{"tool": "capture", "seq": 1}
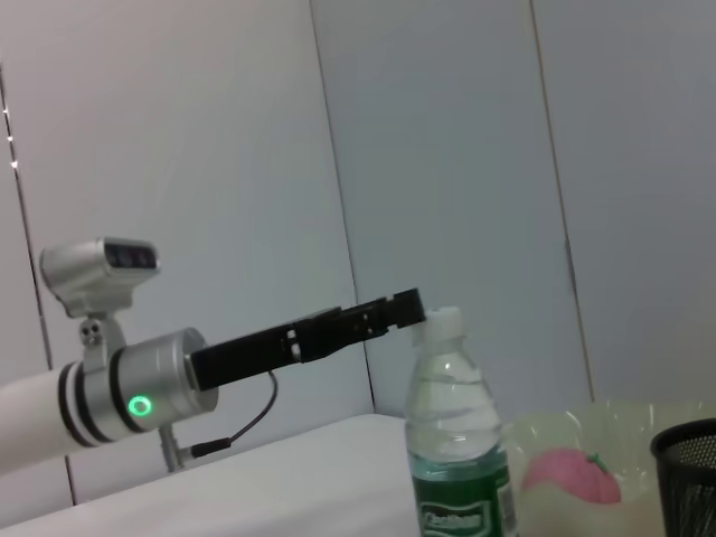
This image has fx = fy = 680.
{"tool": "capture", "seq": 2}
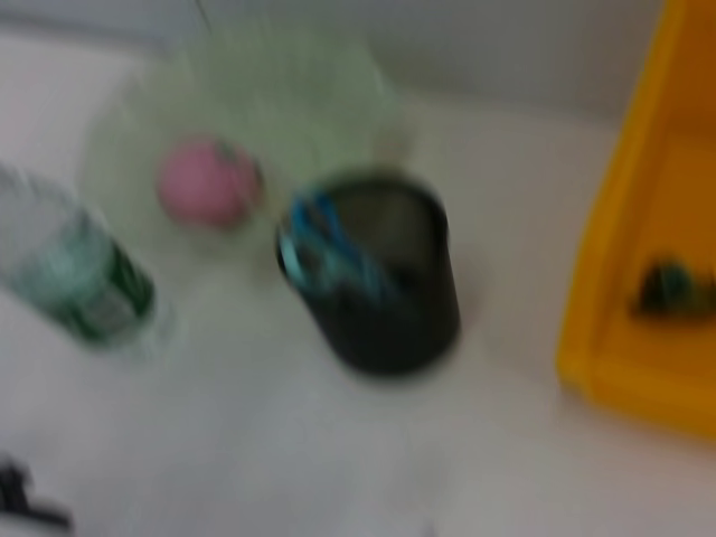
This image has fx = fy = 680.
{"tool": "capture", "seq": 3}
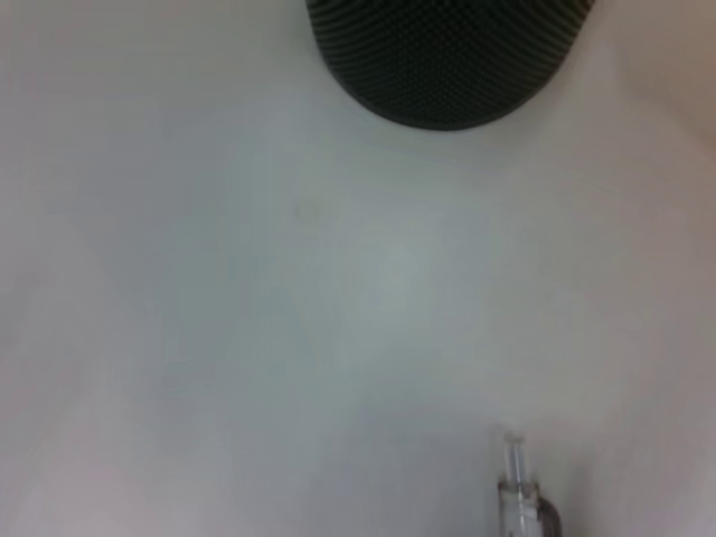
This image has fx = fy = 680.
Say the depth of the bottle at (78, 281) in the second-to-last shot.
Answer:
about 34 cm
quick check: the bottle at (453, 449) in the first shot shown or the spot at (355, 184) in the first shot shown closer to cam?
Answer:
the bottle at (453, 449) in the first shot shown
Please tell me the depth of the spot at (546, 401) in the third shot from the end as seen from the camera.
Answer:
about 68 cm
